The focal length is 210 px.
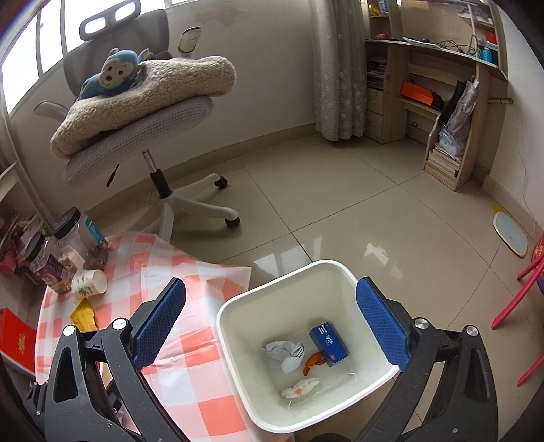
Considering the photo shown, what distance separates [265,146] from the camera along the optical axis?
51.84 inches

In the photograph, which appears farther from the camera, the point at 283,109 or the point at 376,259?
the point at 283,109

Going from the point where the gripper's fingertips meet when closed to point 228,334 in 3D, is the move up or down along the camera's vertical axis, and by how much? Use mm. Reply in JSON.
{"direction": "down", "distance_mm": 139}

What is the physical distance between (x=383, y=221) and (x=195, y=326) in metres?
0.728

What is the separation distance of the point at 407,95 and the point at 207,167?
139.5cm

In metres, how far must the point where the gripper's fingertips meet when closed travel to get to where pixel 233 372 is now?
0.196

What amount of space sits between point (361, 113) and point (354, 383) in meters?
1.342

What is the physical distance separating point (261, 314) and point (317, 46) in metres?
1.263

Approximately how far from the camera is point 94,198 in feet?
3.285

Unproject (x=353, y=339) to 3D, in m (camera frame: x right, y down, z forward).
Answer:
(0.166, 0.239, 0.357)

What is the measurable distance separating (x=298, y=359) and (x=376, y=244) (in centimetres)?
46.5

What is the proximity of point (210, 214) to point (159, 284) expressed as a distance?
1.455ft

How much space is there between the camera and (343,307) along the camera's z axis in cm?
35.5

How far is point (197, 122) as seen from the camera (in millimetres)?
476

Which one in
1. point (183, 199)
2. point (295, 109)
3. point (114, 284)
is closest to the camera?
point (114, 284)

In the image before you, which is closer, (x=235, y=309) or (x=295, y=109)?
(x=235, y=309)

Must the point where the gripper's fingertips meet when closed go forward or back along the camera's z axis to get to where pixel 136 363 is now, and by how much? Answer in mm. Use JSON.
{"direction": "back", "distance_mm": 78}

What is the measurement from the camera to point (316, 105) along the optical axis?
3.765 feet

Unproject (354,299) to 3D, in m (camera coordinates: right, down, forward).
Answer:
(0.133, 0.125, 0.305)

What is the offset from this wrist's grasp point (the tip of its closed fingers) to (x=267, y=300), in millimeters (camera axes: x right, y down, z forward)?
(-10, 92, 199)

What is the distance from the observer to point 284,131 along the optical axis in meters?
1.296

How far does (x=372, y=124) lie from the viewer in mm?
1169

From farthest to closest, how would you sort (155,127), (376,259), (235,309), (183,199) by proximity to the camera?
(183,199), (376,259), (155,127), (235,309)

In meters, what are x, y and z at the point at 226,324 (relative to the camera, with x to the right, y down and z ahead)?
(-0.071, 0.160, 0.295)

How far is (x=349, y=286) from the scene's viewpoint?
12.20 inches

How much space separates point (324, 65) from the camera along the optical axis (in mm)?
878
